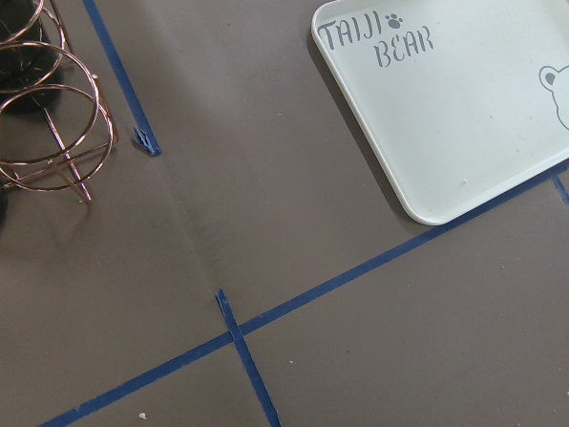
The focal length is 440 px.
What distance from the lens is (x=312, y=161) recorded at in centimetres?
44.3

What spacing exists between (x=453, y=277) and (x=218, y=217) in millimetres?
243

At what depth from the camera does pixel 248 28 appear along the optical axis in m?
0.463

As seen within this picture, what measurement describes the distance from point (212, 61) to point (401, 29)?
224mm

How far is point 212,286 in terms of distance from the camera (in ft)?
1.289

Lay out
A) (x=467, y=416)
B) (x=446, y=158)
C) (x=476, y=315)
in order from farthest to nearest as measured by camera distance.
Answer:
1. (x=446, y=158)
2. (x=476, y=315)
3. (x=467, y=416)

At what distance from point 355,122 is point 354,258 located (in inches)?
5.65

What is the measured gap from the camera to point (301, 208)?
0.428 metres

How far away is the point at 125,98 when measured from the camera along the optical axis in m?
0.416

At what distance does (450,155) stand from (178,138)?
0.287m

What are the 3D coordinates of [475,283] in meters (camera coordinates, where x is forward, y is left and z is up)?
(0.452, -0.196, -0.071)

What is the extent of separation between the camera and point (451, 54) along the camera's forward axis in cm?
51.4

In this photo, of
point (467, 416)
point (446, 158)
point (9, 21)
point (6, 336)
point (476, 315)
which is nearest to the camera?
point (9, 21)

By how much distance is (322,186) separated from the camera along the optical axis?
1.440 ft

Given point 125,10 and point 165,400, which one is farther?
point 125,10

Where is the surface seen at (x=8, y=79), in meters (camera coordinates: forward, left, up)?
(0.346, 0.215, 0.104)

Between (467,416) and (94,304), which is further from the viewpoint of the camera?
(467,416)

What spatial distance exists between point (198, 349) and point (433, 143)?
31.9cm

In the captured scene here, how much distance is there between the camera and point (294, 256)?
41.6cm

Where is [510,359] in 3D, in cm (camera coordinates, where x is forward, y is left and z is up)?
(44.0, -22.5, -14.6)

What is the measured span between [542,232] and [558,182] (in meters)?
0.068

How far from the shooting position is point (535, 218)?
488 mm
